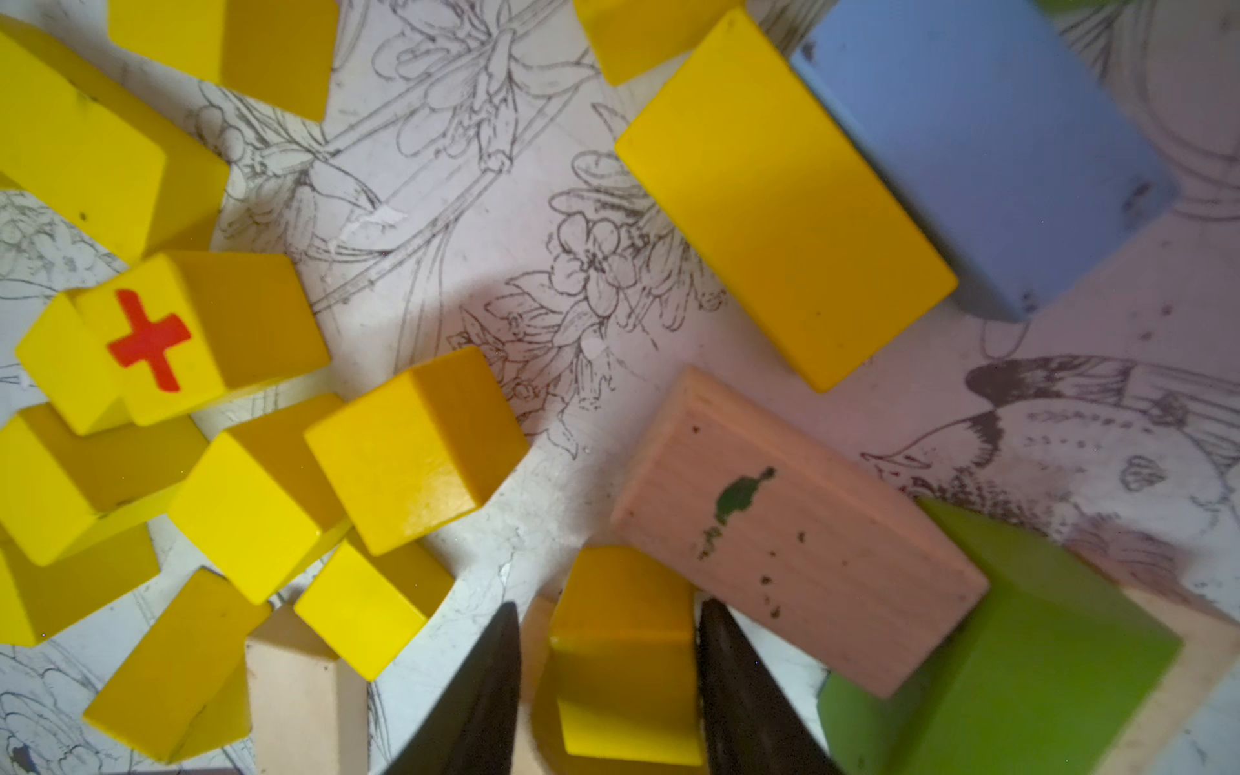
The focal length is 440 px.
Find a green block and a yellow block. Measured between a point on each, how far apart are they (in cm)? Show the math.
Green block: pixel (1022, 698), depth ≈ 7.4 cm
Yellow block: pixel (733, 149), depth ≈ 7.9 cm
Offset in the image plane ≈ 10.2 cm
Depth offset = 7.9 − 7.4 = 0.5 cm
Straight-line distance = √(offset in the image plane² + depth offset²) = √(10.2² + 0.5²) = 10.2 cm
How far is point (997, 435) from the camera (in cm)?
9.5
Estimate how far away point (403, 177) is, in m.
0.10
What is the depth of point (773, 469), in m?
0.08
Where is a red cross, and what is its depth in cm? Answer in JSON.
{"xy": [152, 337], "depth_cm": 9.1}
